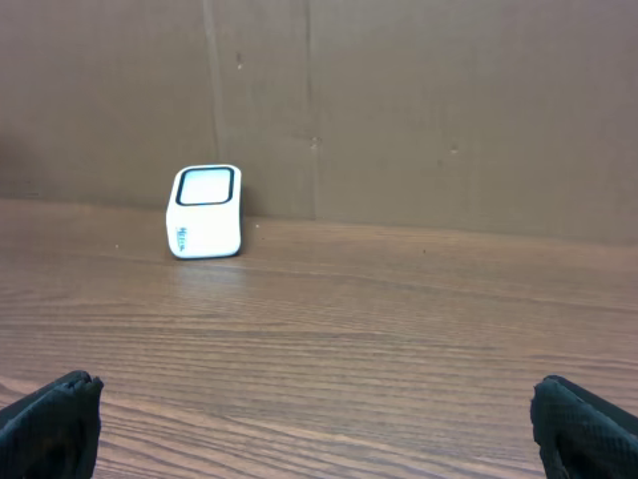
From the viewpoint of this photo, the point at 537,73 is 50.7 cm away.
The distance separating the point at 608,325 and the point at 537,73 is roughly 29.9 cm.
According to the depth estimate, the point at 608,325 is 40.7 cm from the camera.
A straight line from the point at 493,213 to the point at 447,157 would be 10.2 cm long.
